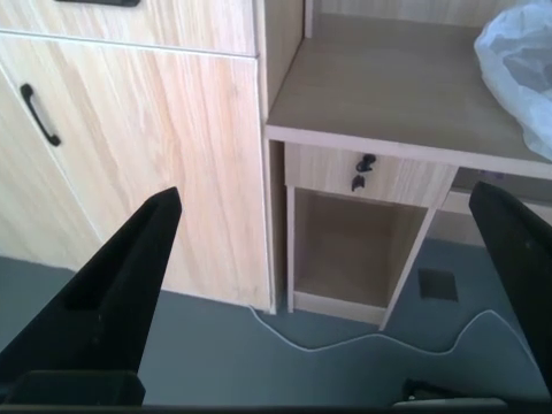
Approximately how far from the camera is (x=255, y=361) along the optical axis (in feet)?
3.341

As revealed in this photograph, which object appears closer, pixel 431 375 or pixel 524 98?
pixel 524 98

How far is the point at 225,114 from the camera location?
61.2cm

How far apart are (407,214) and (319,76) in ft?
1.263

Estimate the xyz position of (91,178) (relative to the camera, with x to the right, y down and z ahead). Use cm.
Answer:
(-38.4, -5.8, 79.3)

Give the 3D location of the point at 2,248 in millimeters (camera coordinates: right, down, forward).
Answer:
(-803, 124, 1123)

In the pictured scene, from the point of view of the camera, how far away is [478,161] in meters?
0.572

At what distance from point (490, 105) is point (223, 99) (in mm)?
458

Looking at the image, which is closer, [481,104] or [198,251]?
[481,104]

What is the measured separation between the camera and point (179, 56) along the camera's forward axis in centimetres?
55.6

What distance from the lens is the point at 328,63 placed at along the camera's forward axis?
2.400 ft

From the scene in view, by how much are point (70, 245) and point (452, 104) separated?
975 millimetres

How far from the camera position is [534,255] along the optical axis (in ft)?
0.308

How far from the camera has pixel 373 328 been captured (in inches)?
42.27

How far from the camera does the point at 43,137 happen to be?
734 mm

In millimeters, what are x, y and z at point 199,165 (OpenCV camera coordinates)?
(-142, -76, 702)

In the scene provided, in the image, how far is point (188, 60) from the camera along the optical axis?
557mm

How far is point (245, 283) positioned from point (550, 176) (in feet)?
2.258

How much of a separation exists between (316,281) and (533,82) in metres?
0.674

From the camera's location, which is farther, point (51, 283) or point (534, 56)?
point (51, 283)

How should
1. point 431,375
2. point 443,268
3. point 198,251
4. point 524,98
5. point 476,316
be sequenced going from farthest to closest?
1. point 443,268
2. point 476,316
3. point 431,375
4. point 198,251
5. point 524,98

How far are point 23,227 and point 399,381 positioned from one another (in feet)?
3.521

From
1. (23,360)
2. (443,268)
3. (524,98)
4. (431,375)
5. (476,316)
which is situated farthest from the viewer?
(443,268)
